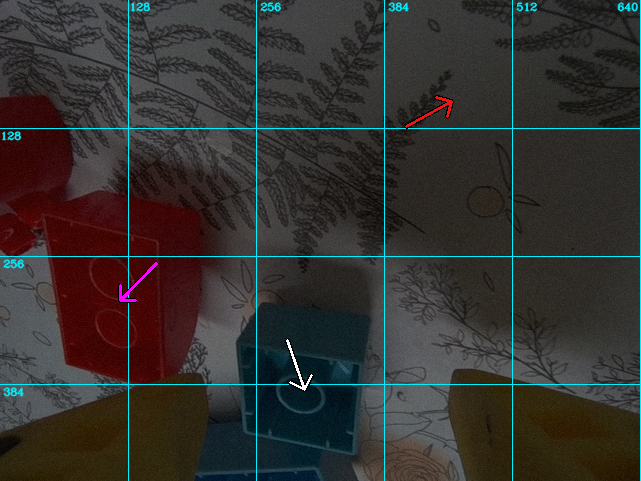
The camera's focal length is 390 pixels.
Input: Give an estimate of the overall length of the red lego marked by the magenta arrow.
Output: roughly 5.1 centimetres
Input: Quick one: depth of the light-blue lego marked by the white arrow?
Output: roughly 10.3 centimetres
